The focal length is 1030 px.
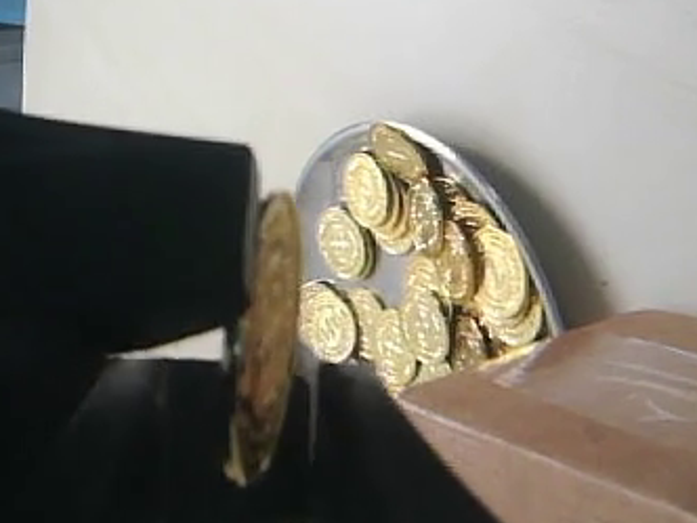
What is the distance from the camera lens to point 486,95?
408 mm

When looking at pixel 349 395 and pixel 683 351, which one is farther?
pixel 683 351

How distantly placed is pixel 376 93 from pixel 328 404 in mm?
372

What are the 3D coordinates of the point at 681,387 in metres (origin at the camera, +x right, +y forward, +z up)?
(0.086, 0.287, -0.032)

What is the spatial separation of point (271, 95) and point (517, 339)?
8.32 inches

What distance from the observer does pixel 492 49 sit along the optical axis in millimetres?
401

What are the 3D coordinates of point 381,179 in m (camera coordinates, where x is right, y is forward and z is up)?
(0.014, 0.461, 0.036)

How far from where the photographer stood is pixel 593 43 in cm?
36.0

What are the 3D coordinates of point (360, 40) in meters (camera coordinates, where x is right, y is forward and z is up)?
(0.006, 0.470, 0.101)

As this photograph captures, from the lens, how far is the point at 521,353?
32.6 cm

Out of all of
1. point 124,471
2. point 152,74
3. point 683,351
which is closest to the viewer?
point 124,471

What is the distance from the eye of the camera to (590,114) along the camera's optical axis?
367mm

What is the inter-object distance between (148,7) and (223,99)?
11.5 centimetres

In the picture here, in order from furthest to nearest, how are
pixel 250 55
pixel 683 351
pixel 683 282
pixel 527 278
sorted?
pixel 250 55, pixel 527 278, pixel 683 282, pixel 683 351

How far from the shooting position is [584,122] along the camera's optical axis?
370mm

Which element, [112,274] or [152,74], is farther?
[152,74]

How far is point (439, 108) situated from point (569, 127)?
7.3 cm

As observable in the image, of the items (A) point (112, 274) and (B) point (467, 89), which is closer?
(A) point (112, 274)

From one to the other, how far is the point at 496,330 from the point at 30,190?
332 mm

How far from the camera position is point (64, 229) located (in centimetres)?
9.7

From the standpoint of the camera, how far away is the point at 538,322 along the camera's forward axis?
0.394m

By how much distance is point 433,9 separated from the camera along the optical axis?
1.390 feet

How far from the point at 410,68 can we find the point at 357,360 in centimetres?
15.2
